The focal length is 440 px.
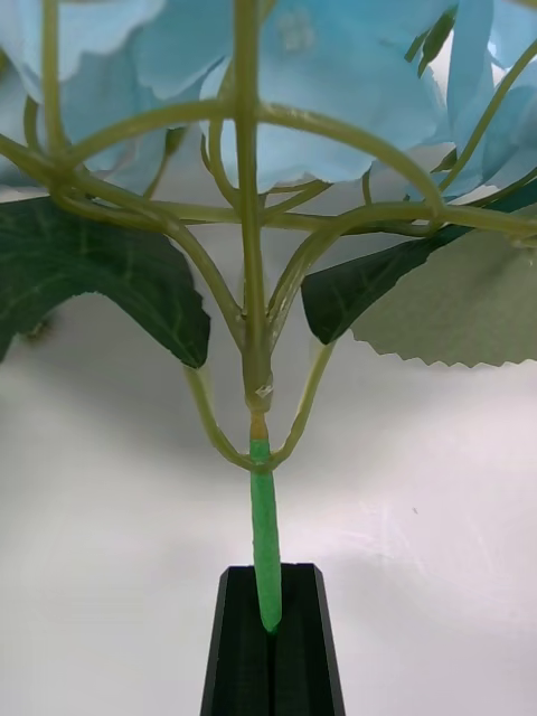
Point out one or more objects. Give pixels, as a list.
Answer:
- blue flower (326, 79)

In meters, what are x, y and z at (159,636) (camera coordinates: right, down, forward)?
(-0.035, 0.094, 0.149)

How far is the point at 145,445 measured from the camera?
0.464ft

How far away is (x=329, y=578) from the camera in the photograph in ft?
0.464

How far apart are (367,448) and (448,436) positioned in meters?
0.024

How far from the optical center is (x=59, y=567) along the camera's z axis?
14.9 cm

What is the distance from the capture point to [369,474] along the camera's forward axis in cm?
13.7

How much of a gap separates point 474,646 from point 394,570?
36mm

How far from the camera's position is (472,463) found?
0.134m

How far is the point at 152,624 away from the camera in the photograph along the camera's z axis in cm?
14.8

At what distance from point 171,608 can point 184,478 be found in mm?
46

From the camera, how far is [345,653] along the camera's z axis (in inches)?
5.66

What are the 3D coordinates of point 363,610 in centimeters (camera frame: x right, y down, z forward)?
(3.3, 8.2, 14.2)

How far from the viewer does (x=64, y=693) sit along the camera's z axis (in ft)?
0.505

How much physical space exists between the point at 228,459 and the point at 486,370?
8.2 centimetres
